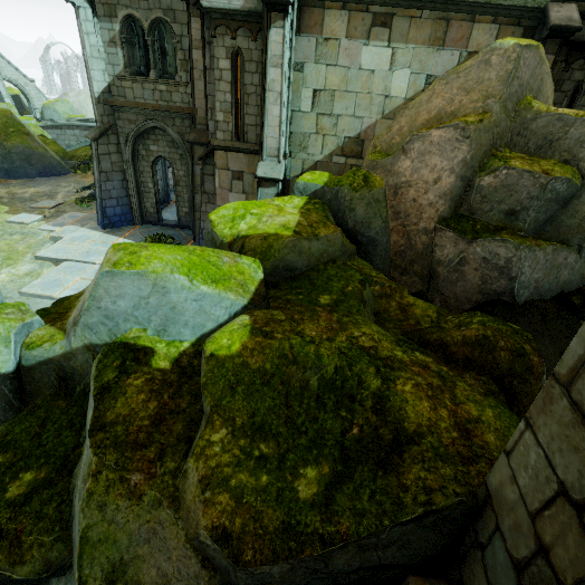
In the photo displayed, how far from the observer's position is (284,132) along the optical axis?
34.9 ft

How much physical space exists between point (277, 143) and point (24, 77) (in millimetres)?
46743

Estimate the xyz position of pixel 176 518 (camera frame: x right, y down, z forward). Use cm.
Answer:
(-94, 185, 297)

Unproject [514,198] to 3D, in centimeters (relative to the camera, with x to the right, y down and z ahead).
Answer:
(472, -201, 745)

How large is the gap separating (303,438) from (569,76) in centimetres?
1212

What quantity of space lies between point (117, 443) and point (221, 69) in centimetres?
1073

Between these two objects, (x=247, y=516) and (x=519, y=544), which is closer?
(x=519, y=544)

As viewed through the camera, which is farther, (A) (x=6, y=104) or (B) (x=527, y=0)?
(A) (x=6, y=104)

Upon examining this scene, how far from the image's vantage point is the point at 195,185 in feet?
45.8

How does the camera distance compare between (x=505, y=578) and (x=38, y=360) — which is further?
(x=38, y=360)

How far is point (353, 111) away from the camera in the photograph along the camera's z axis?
10576 millimetres

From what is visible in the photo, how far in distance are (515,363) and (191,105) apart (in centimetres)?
1326

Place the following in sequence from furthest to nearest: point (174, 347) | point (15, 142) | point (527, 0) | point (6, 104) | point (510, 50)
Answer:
point (6, 104), point (15, 142), point (527, 0), point (510, 50), point (174, 347)

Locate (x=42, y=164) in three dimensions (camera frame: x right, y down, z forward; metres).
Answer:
(-15.30, -7.86, 22.29)

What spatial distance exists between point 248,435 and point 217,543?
0.83 meters

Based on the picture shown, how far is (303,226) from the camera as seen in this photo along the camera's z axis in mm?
6595

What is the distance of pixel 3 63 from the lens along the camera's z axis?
38.2 m

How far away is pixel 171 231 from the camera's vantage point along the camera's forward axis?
15642 mm

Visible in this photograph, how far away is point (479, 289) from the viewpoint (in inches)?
309

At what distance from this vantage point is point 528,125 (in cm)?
767

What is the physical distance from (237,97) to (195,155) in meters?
3.23

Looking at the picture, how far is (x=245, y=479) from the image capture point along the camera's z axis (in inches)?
120

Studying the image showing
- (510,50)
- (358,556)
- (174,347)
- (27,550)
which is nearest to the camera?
(358,556)
